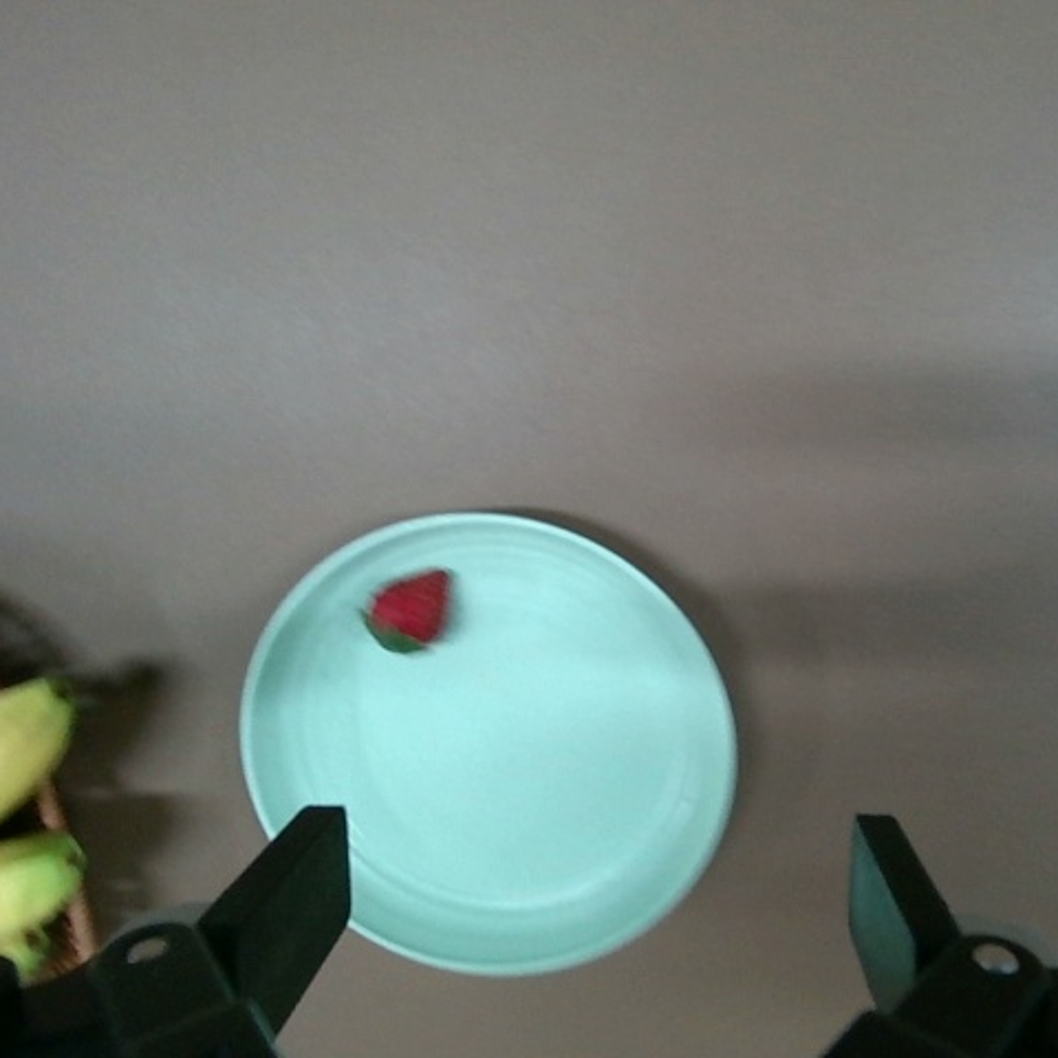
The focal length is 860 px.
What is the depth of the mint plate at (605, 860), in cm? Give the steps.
Physical size ≈ 20.2 cm
Edge pixels: (325, 557), (656, 923)
Apparent size = √((656 - 325)² + (923 - 557)²) = 493 px
Depth = focal length · physical size / apparent size = 860 · 20.2 / 493 = 35.2 cm
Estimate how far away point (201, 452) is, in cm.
34.7
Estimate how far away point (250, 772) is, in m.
0.342
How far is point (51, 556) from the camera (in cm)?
35.6
